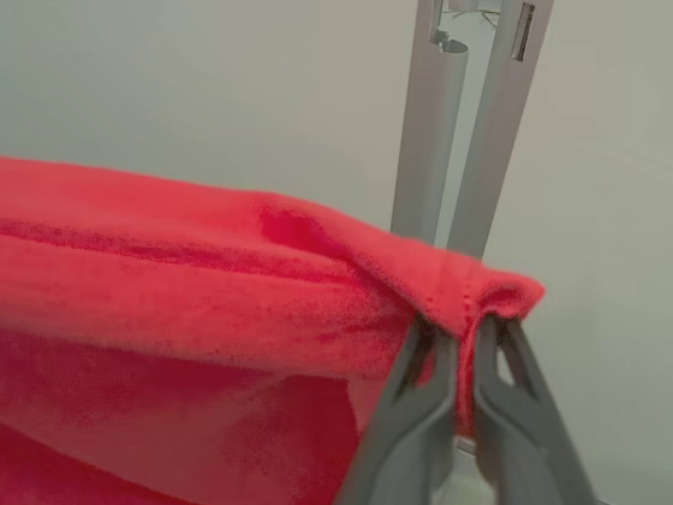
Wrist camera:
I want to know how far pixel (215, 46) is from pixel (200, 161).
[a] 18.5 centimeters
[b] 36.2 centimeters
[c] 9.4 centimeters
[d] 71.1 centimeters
c
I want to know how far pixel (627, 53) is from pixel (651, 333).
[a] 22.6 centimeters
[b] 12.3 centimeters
a
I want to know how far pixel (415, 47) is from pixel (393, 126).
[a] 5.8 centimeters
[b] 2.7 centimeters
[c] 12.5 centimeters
a
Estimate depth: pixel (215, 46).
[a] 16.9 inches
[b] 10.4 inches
a
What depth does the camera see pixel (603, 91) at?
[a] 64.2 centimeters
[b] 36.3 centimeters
b
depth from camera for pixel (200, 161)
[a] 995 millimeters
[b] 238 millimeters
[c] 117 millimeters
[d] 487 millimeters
d
